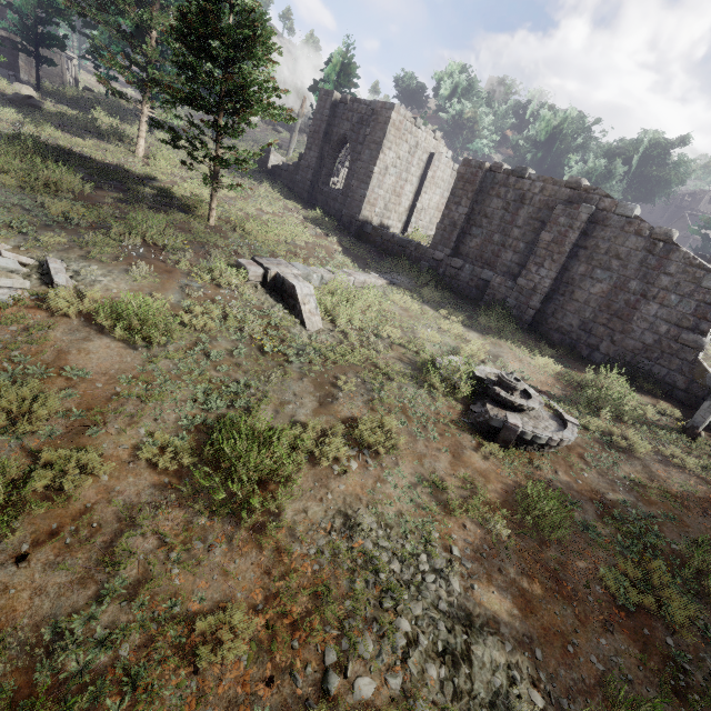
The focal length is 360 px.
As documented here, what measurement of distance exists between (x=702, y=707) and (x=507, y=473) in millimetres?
3969

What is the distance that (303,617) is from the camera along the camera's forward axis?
4.64 metres

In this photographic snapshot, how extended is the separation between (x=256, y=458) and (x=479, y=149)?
79.0 metres

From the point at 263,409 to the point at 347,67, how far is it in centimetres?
3717

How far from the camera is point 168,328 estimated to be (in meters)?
8.00

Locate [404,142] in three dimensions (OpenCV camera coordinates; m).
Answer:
(2.86, -12.31, 20.58)

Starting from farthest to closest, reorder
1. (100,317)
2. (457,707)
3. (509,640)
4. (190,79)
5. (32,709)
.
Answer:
(190,79), (100,317), (509,640), (457,707), (32,709)

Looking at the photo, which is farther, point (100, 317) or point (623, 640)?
point (100, 317)

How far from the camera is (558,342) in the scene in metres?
14.9

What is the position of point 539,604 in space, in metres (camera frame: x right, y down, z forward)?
(2.91, 3.94, 5.62)

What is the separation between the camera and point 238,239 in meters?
14.0

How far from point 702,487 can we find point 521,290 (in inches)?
362

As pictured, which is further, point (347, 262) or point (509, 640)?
point (347, 262)

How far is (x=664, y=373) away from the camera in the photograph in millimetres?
12656

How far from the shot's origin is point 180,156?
22297 mm

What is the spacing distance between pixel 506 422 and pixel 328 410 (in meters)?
4.24

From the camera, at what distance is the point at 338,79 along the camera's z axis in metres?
32.9

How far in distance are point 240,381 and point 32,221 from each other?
27.4 ft

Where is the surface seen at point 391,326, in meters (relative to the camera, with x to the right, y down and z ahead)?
(1.23, -1.00, 12.11)

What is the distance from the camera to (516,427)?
27.3 feet

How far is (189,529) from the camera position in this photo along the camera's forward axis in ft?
16.8

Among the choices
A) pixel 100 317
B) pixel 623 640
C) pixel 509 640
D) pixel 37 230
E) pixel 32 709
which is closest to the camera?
pixel 32 709

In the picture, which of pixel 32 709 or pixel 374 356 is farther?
pixel 374 356
